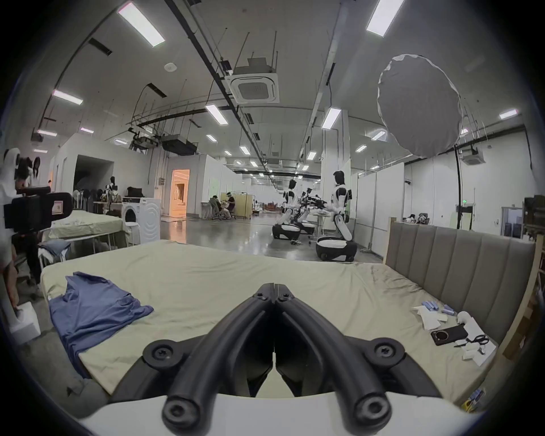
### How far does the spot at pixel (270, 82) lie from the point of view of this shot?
roughly 2.43 metres

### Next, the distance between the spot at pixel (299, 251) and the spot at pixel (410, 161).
roughly 7.99 metres

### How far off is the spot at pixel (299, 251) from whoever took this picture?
roughly 3.16 metres

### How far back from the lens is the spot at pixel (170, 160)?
roughly 7.01 metres

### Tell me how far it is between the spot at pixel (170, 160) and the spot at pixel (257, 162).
roughly 4.79 metres

